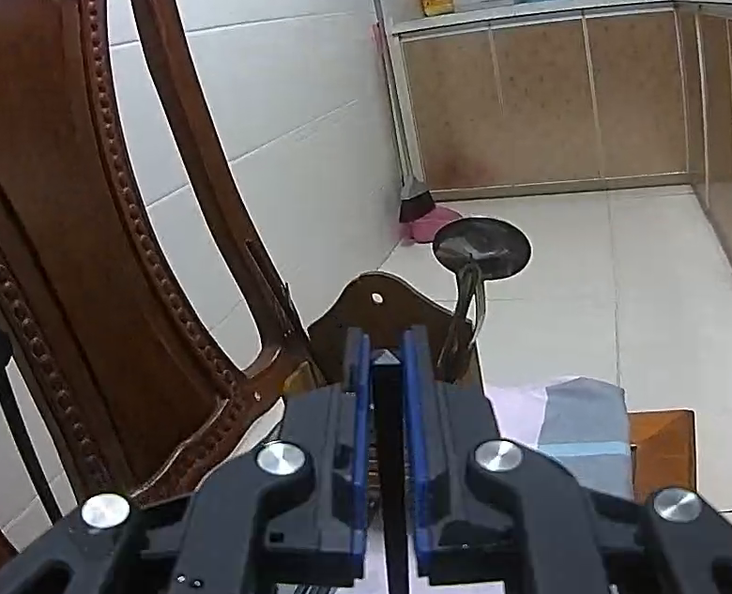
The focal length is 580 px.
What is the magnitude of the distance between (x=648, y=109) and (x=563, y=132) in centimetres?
37.1

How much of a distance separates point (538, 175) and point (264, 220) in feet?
4.58

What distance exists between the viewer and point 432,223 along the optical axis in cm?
216.6

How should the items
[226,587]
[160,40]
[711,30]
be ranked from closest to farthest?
[226,587] < [160,40] < [711,30]

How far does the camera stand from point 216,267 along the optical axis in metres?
1.21

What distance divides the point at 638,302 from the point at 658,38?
113.2 centimetres

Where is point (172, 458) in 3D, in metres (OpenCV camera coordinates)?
(-0.163, 0.141, 0.460)

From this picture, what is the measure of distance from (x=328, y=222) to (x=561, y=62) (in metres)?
1.18

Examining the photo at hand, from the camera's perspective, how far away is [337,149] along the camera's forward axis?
1716mm

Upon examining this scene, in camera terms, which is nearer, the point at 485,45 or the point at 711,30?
the point at 711,30

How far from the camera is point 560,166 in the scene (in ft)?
7.42

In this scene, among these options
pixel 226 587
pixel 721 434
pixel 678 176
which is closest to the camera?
pixel 226 587

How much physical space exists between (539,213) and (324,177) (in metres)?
0.97

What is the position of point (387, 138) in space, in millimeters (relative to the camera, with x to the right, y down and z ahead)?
(76, -580, 2062)

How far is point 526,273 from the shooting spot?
177.3 centimetres

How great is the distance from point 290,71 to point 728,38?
117.1 centimetres

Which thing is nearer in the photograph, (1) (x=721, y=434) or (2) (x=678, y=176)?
(1) (x=721, y=434)

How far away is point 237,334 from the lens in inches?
50.44

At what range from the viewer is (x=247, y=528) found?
66 mm

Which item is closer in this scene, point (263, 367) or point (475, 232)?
point (475, 232)

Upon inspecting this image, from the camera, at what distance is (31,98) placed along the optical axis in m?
0.38

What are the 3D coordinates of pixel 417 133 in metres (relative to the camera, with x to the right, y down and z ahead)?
(0.220, -0.702, 2.419)

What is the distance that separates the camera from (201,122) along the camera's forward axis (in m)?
0.53
